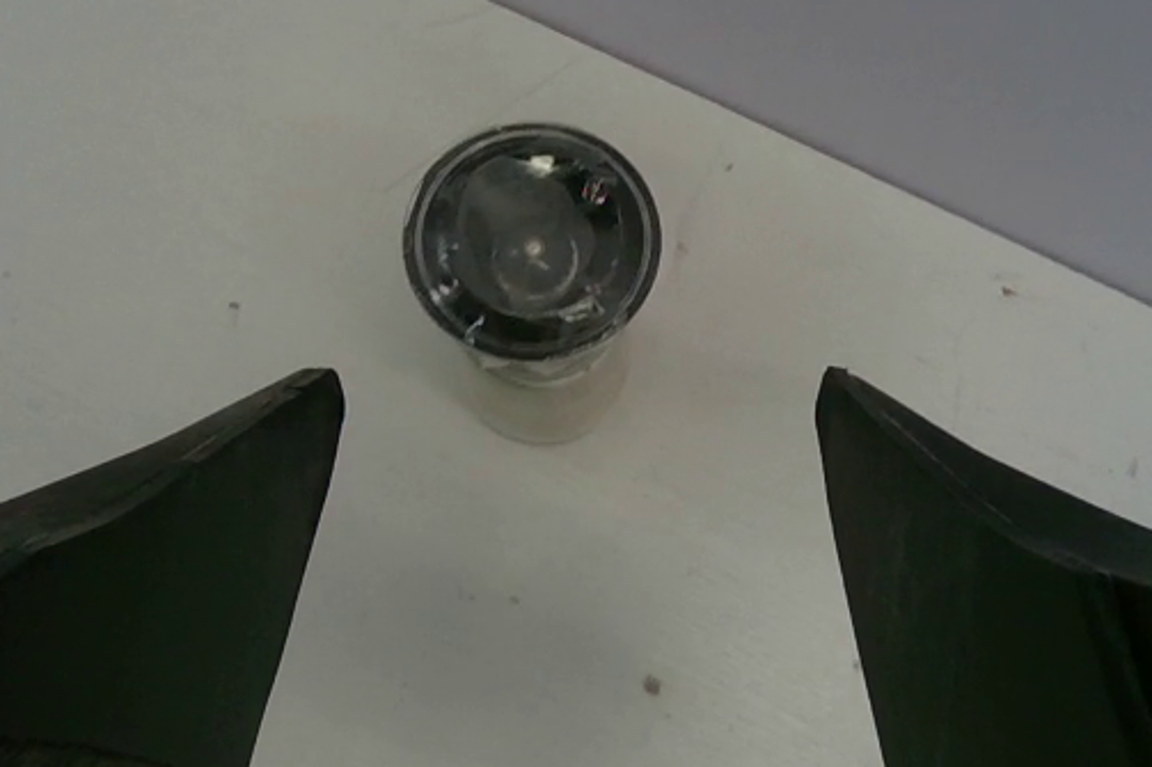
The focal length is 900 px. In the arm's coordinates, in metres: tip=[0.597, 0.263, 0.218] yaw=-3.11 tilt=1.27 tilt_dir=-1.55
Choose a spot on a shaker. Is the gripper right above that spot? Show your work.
Shaker: pixel (532, 280)
Spot straight below the gripper: (572, 533)
Offset right in the image ~ -0.012 m
Offset up in the image ~ 0.042 m
Image right, in the arm's axes = (cos(yaw), sin(yaw)) = (cos(-3.11), sin(-3.11)) = (-1.000, -0.032)
Image up, in the arm's axes = (-sin(yaw), cos(yaw)) = (0.032, -1.000)
Move = offset right * image right + offset up * image up = -0.012 * (-1.000, -0.032) + 0.042 * (0.032, -1.000) = (0.013, -0.042) m
Goal = tip + move = (0.597, 0.263) + (0.013, -0.042) = (0.610, 0.221) m
Length of the move = sqrt(0.013**2 + (-0.042)**2) = 0.044 m
Lined up (within 0.02 m)? 0.044 >= 0.02, so no
